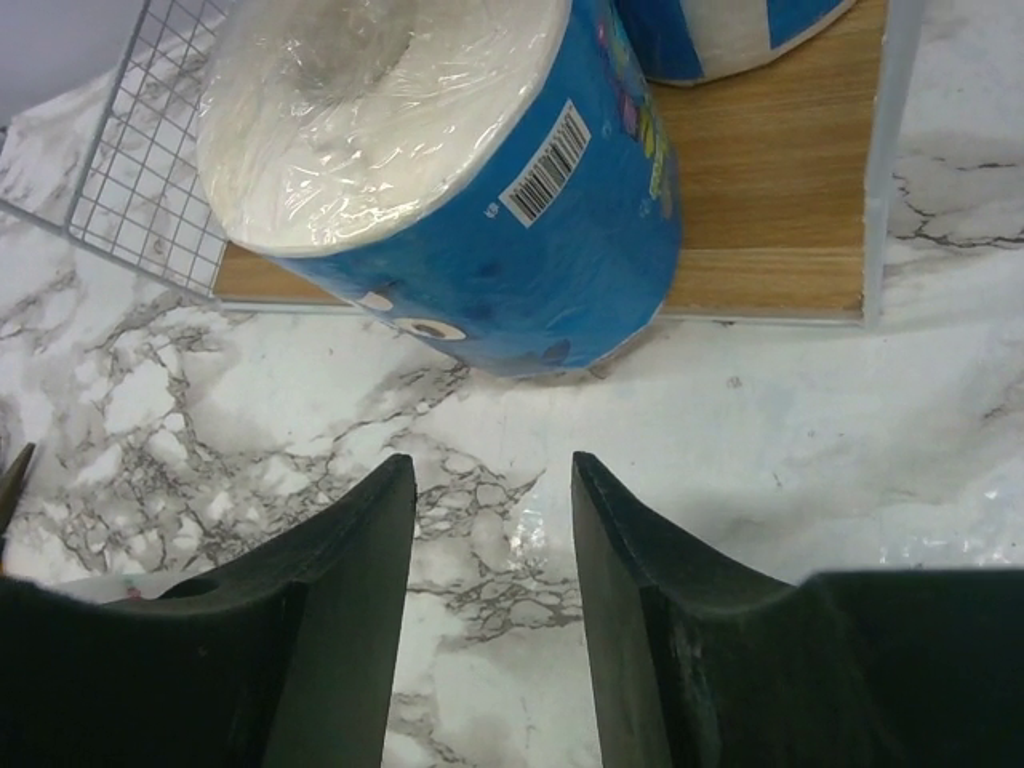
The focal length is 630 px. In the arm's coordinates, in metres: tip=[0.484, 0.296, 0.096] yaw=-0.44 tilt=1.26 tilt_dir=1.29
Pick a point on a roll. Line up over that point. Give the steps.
Roll: pixel (460, 164)
Spot straight below the gripper: (600, 512)
Error right in the image ≈ 0.018 m (measured parallel to the ground, though from here the point appears left of the landing spot)
Error up in the image ≈ 0.049 m
Image right, in the arm's axes = (cos(yaw), sin(yaw)) = (cos(-0.44), sin(-0.44)) = (0.905, -0.426)
Image up, in the arm's axes = (-sin(yaw), cos(yaw)) = (0.426, 0.905)
Move = error right · image right + error up · image up = 0.018 · (0.905, -0.426) + 0.049 · (0.426, 0.905) = (0.037, 0.037) m
Target = tip + move = (0.484, 0.296) + (0.037, 0.037) = (0.521, 0.333) m
Distance to move = √(0.037² + 0.037²) = 0.052 m
Lined up before the move (within 0.02 m)? 0.052 ≥ 0.02, so no
